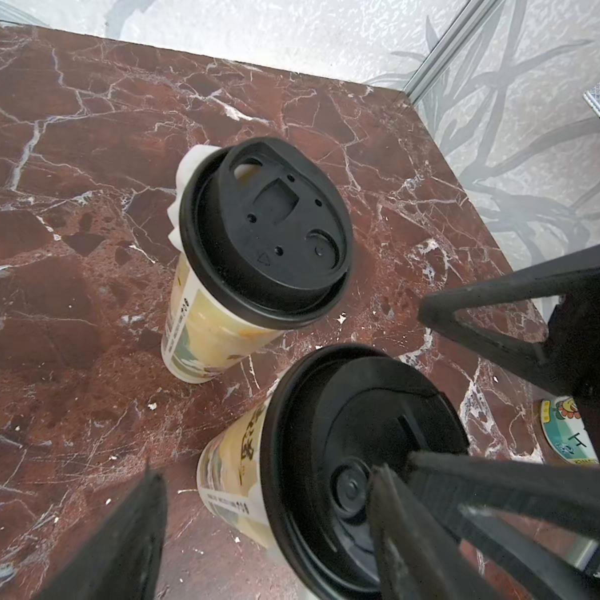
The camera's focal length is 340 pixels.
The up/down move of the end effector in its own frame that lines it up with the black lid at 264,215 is 5 centimetres up.
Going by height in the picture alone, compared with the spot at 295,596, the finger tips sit higher.
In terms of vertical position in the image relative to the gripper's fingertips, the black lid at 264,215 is further up.
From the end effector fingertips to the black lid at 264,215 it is 10 centimetres.
